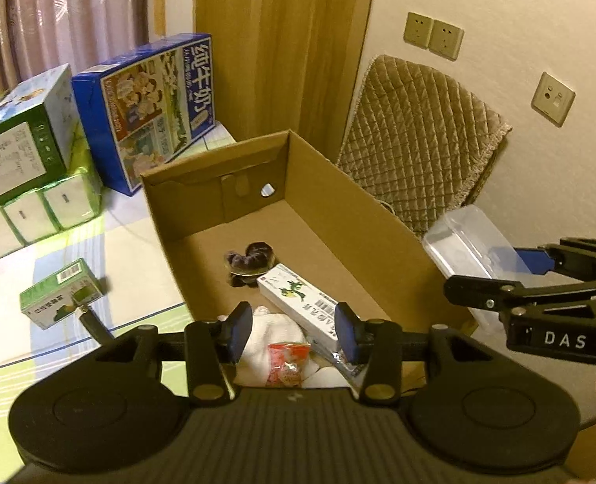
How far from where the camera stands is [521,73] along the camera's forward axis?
410mm

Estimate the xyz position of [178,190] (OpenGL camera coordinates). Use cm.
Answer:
(-15.1, 6.6, -34.7)

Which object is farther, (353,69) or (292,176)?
(353,69)

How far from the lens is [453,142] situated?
58.0cm

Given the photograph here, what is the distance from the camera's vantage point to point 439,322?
283mm

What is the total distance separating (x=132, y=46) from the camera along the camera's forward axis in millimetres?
959

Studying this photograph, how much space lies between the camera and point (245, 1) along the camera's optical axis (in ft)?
1.574

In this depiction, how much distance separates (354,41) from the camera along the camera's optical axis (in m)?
0.716

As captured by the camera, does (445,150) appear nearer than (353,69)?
Yes

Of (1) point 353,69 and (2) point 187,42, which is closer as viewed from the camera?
(2) point 187,42

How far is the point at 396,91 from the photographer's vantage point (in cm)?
66.5

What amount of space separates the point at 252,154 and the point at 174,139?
240 millimetres

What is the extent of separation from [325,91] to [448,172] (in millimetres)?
444

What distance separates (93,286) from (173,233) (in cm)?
13.9

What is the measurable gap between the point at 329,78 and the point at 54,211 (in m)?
0.786

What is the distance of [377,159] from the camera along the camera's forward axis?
0.794 meters

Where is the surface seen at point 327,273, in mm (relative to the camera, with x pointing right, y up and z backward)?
(41, -44, -404)
